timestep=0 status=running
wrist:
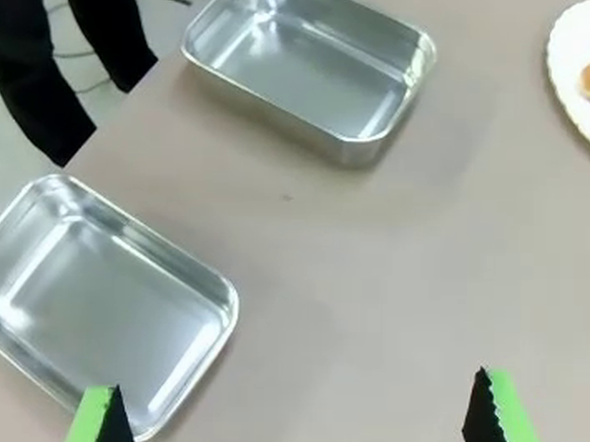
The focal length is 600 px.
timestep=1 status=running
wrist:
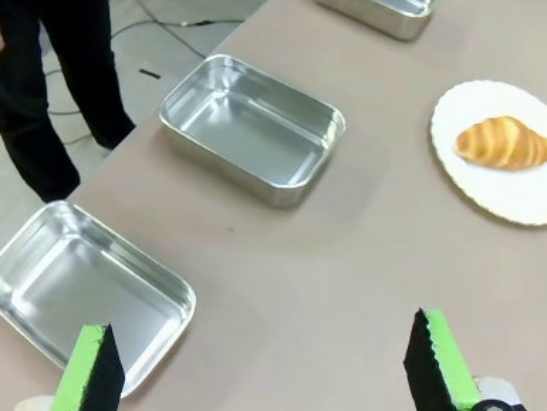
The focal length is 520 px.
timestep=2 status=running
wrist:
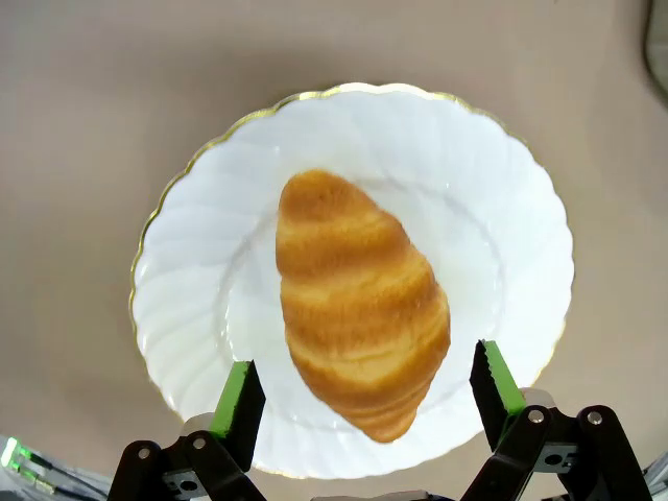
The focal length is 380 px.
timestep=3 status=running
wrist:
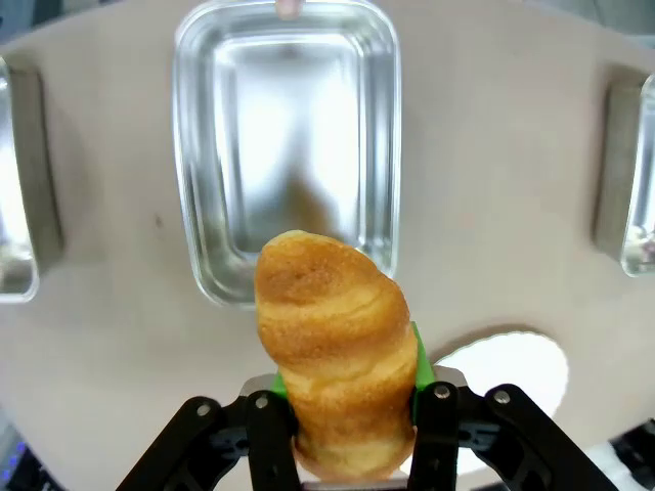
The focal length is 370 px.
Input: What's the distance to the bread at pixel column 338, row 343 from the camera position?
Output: 10.3 centimeters
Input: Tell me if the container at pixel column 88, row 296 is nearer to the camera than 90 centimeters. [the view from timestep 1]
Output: yes
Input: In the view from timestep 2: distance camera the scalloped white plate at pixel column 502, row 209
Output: 15.9 centimeters
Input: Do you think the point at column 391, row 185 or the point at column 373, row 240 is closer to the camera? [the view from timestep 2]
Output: the point at column 373, row 240
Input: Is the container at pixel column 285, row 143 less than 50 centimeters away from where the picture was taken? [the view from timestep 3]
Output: yes
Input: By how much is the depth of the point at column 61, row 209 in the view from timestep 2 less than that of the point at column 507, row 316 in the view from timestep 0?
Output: 28.5 centimeters
